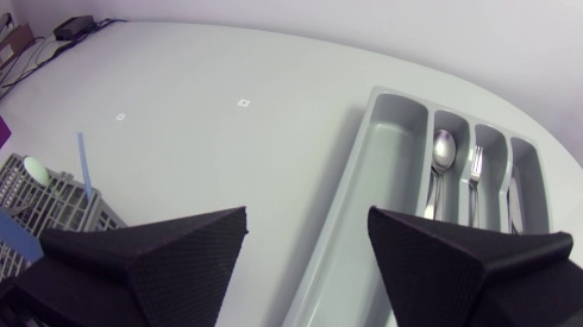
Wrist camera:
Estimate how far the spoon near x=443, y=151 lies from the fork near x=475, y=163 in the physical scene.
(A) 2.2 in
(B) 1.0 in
(A)

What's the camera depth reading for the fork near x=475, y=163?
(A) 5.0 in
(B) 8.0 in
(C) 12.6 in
(C)

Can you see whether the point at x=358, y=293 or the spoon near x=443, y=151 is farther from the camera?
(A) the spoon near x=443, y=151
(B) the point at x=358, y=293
(A)

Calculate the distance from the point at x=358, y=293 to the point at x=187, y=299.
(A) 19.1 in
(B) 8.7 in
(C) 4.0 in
(B)

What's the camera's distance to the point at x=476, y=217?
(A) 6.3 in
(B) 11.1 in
(B)

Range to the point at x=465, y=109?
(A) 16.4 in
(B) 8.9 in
(A)

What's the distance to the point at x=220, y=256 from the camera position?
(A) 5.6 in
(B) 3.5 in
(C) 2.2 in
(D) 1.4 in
(B)

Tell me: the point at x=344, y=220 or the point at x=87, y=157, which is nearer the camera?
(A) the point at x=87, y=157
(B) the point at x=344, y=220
(B)

